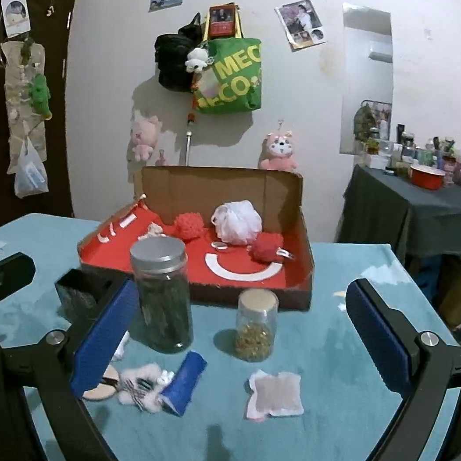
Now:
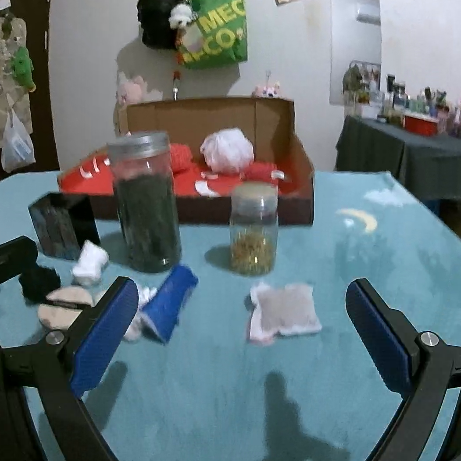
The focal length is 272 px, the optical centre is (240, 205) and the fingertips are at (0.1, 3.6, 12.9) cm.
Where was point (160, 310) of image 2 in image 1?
[178, 394]
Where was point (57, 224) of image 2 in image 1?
[83, 304]
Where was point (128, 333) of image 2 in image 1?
[149, 406]
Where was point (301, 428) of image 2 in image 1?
out of view
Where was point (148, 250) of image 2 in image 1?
[165, 334]
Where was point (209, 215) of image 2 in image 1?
[217, 297]
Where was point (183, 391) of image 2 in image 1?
[194, 452]
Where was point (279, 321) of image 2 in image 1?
[270, 404]
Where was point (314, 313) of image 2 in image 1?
[299, 400]
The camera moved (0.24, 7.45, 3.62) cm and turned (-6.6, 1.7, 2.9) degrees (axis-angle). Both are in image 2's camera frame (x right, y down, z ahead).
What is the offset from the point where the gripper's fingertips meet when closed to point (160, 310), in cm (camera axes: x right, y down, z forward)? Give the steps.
Match in image 1: (178, 394)
Lens distortion: too large to triangulate
Depth ≈ 17.8 cm
Right of the camera ≈ -5.7 cm
Down from the camera ≈ 7.5 cm
Offset = (right, down, depth) - fingertips = (-5.7, 7.5, 17.8) - (0.1, 3.6, 12.9) = (-5.8, 3.9, 4.9) cm
Between the fingers? no
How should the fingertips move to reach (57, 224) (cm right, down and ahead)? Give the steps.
Match in image 1: (83, 304)
Lens distortion: too large to triangulate
Depth ≈ 23.6 cm
Right of the camera ≈ -19.0 cm
Down from the camera ≈ 2.0 cm
Offset = (right, down, depth) - fingertips = (-19.0, 2.0, 23.6) - (0.1, 3.6, 12.9) = (-19.1, -1.6, 10.7) cm
Between the fingers? no
